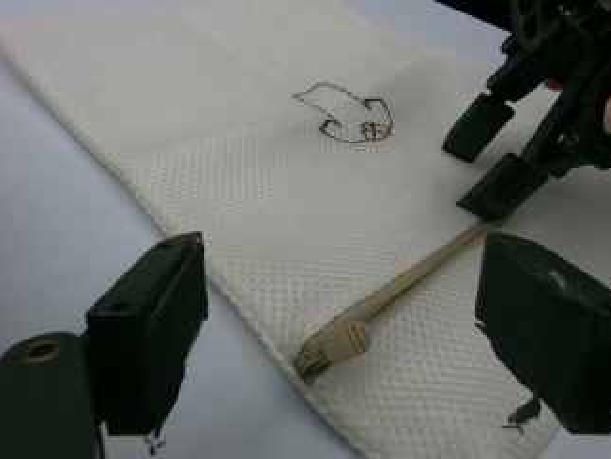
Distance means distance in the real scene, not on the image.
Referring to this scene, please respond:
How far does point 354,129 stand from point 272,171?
0.245 feet

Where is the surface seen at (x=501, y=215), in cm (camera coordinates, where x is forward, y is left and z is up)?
(22.0, -10.5, 0.8)

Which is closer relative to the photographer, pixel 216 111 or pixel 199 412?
pixel 199 412

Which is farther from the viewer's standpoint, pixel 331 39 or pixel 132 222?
pixel 331 39

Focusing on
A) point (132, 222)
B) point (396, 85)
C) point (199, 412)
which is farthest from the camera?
point (396, 85)

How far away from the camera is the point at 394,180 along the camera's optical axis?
0.240 meters

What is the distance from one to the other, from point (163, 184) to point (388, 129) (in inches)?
5.99

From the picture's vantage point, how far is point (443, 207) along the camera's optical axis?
0.230m

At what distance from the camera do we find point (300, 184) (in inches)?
8.86

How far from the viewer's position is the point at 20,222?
17.7 centimetres

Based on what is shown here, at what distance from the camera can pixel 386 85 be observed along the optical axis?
0.320 meters

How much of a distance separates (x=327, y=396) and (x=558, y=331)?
0.302ft

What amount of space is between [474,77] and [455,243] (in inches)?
8.00

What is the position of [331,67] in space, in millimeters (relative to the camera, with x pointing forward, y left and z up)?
(330, -21, 129)

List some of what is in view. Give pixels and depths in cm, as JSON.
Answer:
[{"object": "little brown stitched emblem", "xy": [346, 115], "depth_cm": 28.2}]

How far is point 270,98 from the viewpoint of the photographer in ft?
0.922

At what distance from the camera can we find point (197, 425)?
0.441 ft

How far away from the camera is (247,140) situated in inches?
9.55
